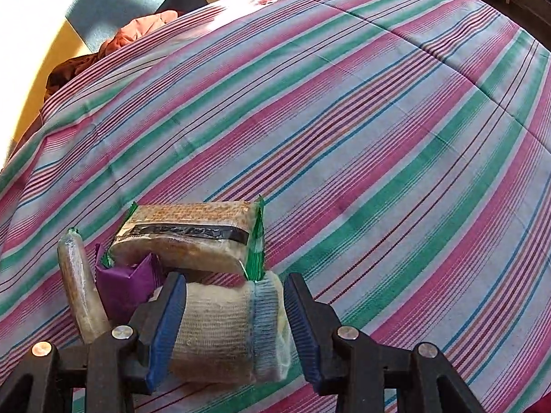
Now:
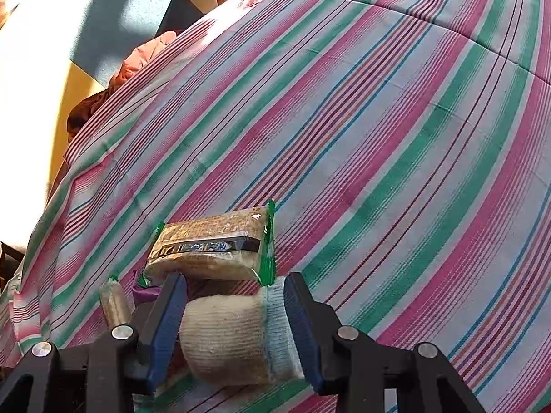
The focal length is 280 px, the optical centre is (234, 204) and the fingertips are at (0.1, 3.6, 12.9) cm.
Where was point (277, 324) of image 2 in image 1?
[265, 321]
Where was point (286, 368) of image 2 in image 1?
[269, 368]
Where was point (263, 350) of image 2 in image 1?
[248, 348]
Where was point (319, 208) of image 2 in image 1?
[311, 209]
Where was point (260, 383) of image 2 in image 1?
[236, 382]
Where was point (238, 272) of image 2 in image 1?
[223, 262]
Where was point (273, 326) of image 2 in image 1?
[261, 323]
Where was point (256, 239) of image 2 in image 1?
[244, 231]
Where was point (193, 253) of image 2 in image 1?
[173, 236]
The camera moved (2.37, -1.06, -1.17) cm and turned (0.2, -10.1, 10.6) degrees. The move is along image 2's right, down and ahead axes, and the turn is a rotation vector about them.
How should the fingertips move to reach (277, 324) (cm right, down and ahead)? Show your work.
Match in image 1: (265, 321)
Lens distortion: small
Without the rotation = (265, 321) rotated by (-0.2, 10.1, -10.6) degrees = (339, 314)
Shift in x = 339 − 277 = 62 px
Pixels from centre = 339 − 234 = 105 px
Depth = (focal length × move right − pixels from centre × move ahead) / shift = (280 × 2.37 − 105 × (-1.17)) / 62 = (663.6 − (-122.85)) / 62 = 786.45 / 62 = 12.7 cm
Right of the camera ≈ 2.1 cm
Down from the camera ≈ 5.9 cm
Offset = (right, down, depth) − fingertips = (2.1, 5.9, 12.7) − (0.1, 3.6, 12.9) = (2.0, 2.3, -0.2) cm
Between the fingers? no
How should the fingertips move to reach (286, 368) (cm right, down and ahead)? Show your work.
Match in image 1: (269, 368)
Lens distortion: noticeable, but triangulation still works here
Without the rotation = (269, 368) rotated by (-0.2, 10.1, -10.6) degrees = (353, 363)
Shift in x = 353 − 286 = 67 px
Pixels from centre = 353 − 234 = 119 px
Depth = (focal length × move right − pixels from centre × move ahead) / shift = (280 × 2.37 − 119 × (-1.17)) / 67 = (663.6 − (-139.23)) / 67 = 802.83 / 67 = 12.0 cm
Right of the camera ≈ 2.6 cm
Down from the camera ≈ 8.1 cm
Offset = (right, down, depth) − fingertips = (2.6, 8.1, 12.0) − (0.1, 3.6, 12.9) = (2.5, 4.5, -0.9) cm
Between the fingers? no
